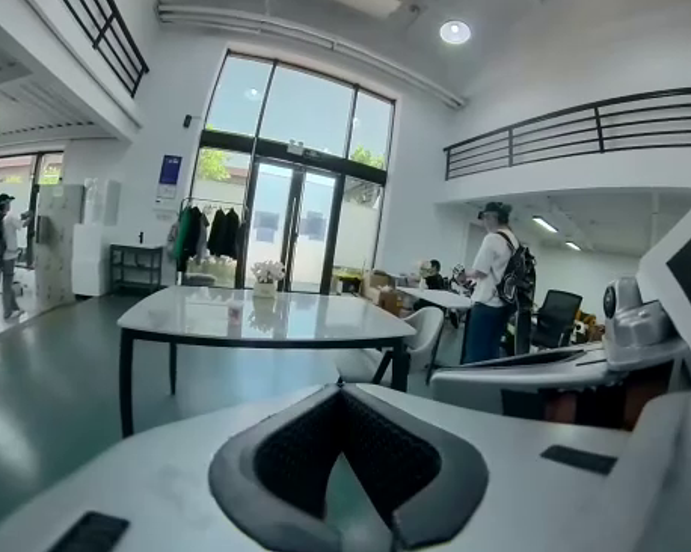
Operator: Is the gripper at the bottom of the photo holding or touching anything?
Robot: No, the gripper doesn't appear to be holding or touching anything.
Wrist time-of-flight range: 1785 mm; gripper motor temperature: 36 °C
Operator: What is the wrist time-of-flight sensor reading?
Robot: 1785 mm
Operator: Range to the spot at 236,315?
Robot: 70 centimetres
Operator: Could you estimate how far the point at 165,199 is from the camera?
Robot: 273 centimetres
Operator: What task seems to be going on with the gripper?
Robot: No clear task is under way, as the empty gripper is just facing a room with a table and a few people.
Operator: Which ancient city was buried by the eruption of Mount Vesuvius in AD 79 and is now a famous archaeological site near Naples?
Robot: Pompeii was buried by the eruption of Mount Vesuvius in AD 79.
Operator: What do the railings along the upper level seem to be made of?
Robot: Black-painted metal
